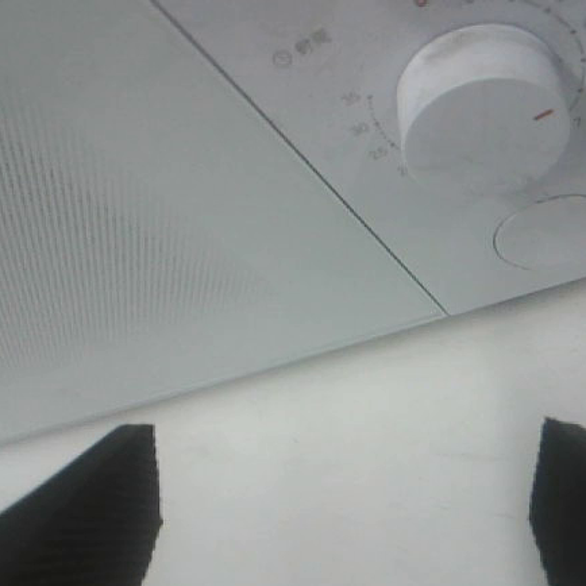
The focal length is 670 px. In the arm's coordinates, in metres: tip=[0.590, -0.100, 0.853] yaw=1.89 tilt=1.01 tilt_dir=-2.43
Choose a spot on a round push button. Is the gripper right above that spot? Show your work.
Round push button: at (555, 228)
Where the gripper would land: (529, 566)
Offset right in the picture ≈ 0.033 m
Offset up in the picture ≈ 0.085 m
Picture right, in the arm's axes = (cos(yaw), sin(yaw)) = (cos(1.89), sin(1.89)) = (-0.314, 0.949)
Picture up, in the arm's axes = (-sin(yaw), cos(yaw)) = (-0.949, -0.314)
Move = offset right * picture right + offset up * picture up = 0.033 * (-0.314, 0.949) + 0.085 * (-0.949, -0.314) = (-0.091, 0.005) m
Target = tip + move = (0.590, -0.100) + (-0.091, 0.005) = (0.499, -0.095) m
Length of the move = sqrt((-0.091)^2 + 0.005^2) = 0.091 m
Lined up (within 0.02 m)? 0.091 >= 0.02, so no
